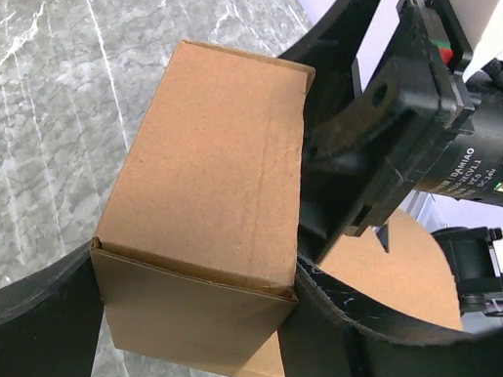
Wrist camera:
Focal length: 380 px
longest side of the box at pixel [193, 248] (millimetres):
143
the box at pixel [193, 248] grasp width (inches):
2.2
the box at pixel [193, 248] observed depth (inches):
4.3
